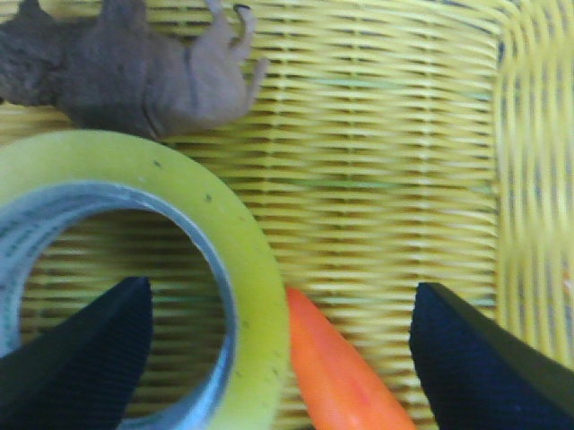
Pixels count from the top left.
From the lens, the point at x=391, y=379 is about 17.3 cm away.
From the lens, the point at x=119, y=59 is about 15.3 cm away.
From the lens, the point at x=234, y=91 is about 16.9 cm away.
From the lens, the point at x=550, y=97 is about 17.6 cm away.
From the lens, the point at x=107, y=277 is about 17.0 cm away.
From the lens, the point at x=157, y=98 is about 15.9 cm away.
